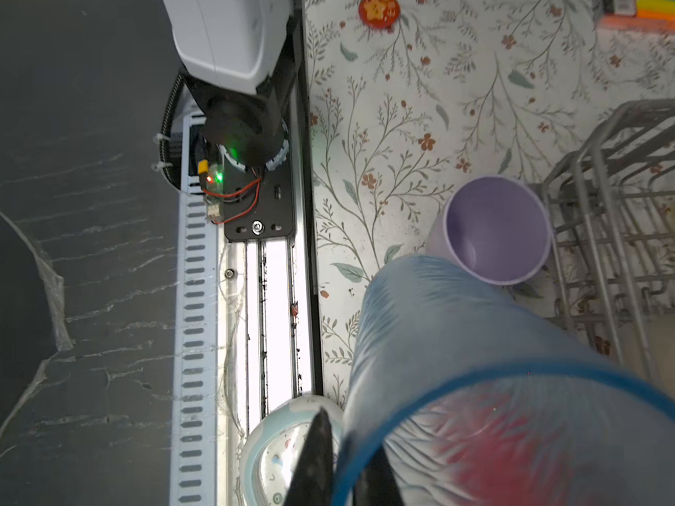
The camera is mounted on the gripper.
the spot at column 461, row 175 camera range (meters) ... 0.36
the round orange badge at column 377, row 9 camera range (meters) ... 0.40
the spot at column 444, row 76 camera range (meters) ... 0.39
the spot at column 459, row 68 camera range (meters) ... 0.39
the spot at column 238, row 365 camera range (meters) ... 0.33
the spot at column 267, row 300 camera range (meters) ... 0.34
